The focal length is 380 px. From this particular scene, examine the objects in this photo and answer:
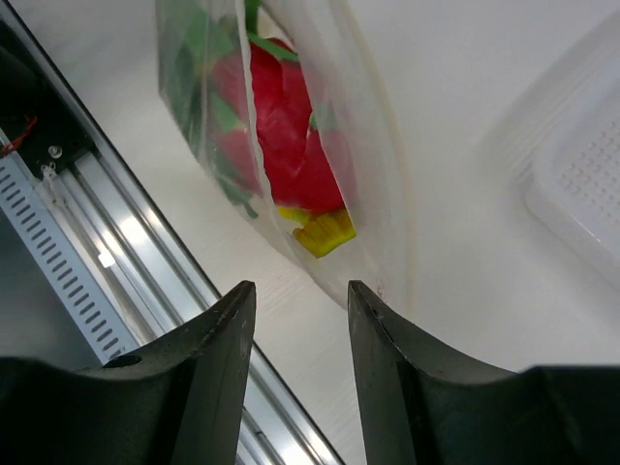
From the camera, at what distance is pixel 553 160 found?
28.6 centimetres

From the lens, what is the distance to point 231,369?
4.06 inches

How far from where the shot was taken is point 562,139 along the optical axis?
0.286 meters

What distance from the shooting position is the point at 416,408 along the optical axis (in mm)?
60

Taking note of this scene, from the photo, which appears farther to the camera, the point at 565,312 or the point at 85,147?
the point at 85,147

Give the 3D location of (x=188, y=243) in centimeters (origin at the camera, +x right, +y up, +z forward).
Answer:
(-12.5, -0.8, 38.9)

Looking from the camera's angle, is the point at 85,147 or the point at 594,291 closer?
the point at 594,291

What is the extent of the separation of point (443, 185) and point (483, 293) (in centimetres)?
11.4

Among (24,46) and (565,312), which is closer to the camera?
(565,312)

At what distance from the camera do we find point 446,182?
38.8 cm

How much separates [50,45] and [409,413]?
550mm

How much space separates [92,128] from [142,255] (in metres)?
0.156

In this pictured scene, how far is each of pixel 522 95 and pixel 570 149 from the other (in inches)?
2.94

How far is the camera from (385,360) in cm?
8.3

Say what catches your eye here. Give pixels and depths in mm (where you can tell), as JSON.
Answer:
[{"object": "aluminium rail", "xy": [116, 262], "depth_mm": 389}, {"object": "rigid clear plastic tray", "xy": [591, 174]}, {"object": "red fruit", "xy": [286, 126]}]

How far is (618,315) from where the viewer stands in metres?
0.358

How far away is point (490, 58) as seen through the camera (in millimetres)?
408

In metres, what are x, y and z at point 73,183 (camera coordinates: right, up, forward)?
(-0.255, 0.056, 0.405)
